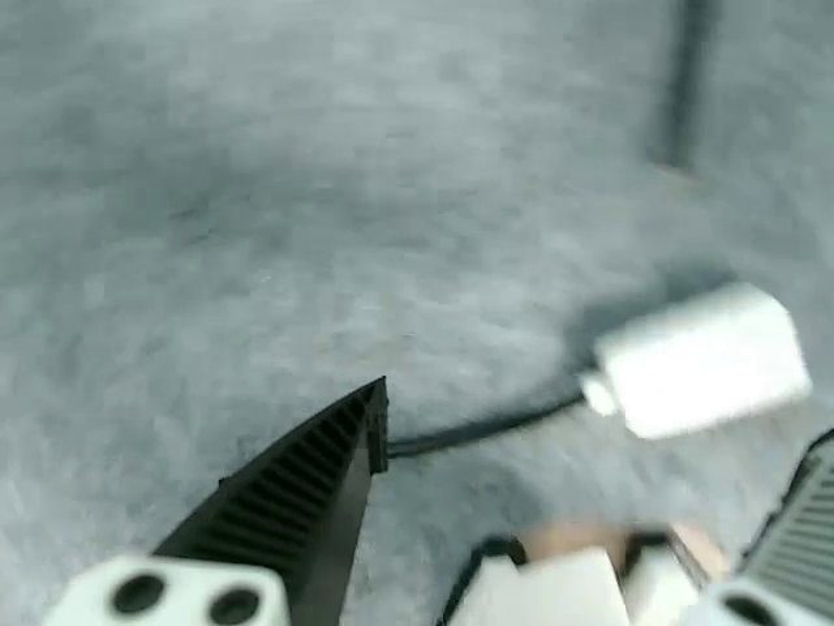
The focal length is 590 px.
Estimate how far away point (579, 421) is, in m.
0.193
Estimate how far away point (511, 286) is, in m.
0.186
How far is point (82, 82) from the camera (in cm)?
18.7
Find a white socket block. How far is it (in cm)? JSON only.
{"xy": [699, 364], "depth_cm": 16.4}
